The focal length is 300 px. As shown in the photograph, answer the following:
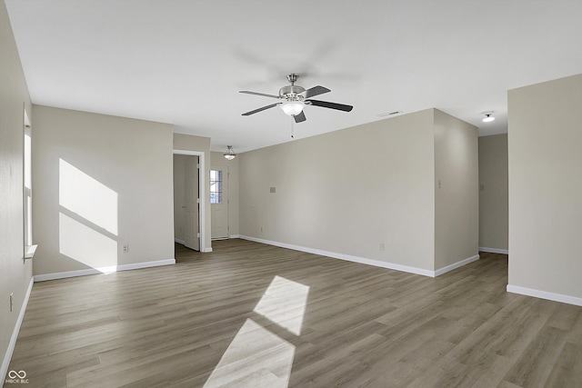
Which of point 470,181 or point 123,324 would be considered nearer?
point 123,324

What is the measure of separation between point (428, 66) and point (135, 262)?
534cm

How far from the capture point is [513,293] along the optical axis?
390 cm

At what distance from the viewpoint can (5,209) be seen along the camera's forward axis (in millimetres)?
2223

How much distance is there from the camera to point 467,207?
5.57m

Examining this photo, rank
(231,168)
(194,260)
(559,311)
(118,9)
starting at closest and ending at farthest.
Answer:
(118,9)
(559,311)
(194,260)
(231,168)

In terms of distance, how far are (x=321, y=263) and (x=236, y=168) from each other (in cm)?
479

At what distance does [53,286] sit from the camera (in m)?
4.20

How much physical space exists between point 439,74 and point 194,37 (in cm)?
263

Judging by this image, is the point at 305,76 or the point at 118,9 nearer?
the point at 118,9

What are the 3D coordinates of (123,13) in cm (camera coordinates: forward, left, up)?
(224, 126, 136)

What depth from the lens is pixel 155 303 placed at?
3592 millimetres

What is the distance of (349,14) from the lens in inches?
89.0

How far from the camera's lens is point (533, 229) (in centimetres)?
376

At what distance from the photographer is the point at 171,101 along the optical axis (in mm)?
4297

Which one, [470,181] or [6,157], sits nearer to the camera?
[6,157]

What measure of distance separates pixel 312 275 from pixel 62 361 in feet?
10.8

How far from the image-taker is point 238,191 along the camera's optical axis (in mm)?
9320

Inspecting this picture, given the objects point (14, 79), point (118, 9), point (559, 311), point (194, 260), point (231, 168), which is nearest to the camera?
point (118, 9)

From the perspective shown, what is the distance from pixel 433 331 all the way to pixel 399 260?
2.40 metres

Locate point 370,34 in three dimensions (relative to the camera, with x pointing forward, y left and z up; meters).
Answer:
(2.54, -0.67, 1.36)

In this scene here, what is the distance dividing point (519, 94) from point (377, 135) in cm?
213

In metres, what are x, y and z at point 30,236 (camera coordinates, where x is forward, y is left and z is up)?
(4.23, 3.68, -0.60)
